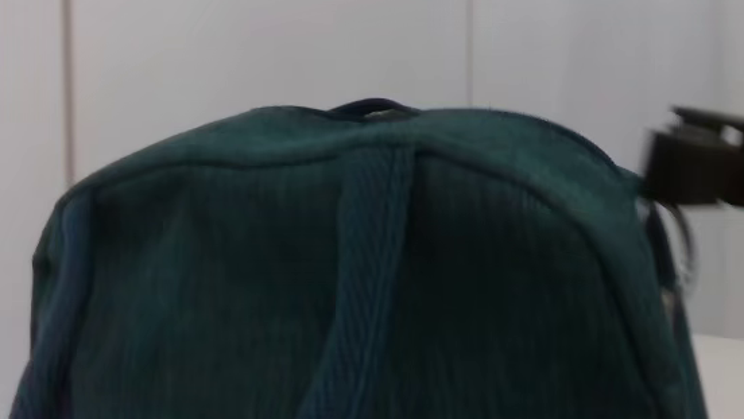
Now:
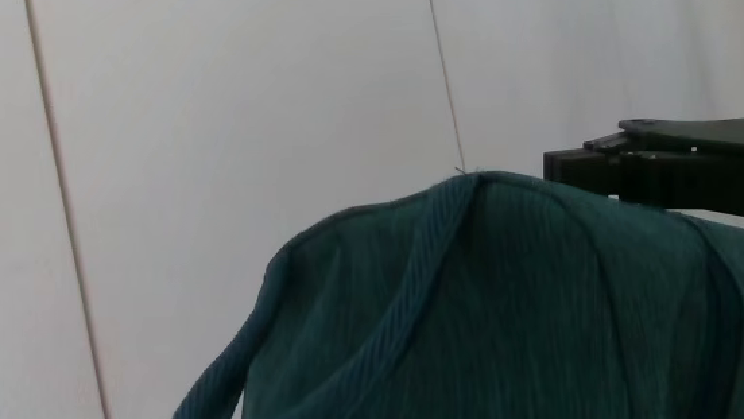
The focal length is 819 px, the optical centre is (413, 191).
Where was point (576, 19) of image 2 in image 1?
out of view
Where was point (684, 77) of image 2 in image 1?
[698, 65]
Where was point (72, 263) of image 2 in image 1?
[61, 120]
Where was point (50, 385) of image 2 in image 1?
[21, 239]
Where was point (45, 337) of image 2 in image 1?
[23, 189]
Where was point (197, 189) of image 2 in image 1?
[200, 72]
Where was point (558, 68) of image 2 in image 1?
[579, 28]
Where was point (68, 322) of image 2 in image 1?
[48, 179]
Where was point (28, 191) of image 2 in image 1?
[29, 37]
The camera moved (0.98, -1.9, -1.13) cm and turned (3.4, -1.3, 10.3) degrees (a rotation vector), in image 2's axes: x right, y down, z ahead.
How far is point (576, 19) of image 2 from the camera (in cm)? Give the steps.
Match in image 1: out of view, so can't triangulate
Depth ~ 95.6 cm
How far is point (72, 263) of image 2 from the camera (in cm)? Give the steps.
Match in image 1: (61, 120)
Lens distortion: small
With the camera's turn undone = (61, 120) rotated by (-3.4, 1.3, -10.3) degrees = (81, 231)
Disparity in y = 231 - 263 = -32 px
Pixels from centre = 231 - 191 = 40 px
Depth = (focal length * move down - pixels from centre * move ahead) / disparity = (819 * (-1.9) - 40 * (-1.13)) / (-32) = (-1556.1 - (-45.2)) / (-32) = -1510.9 / (-32) = 47.2 cm
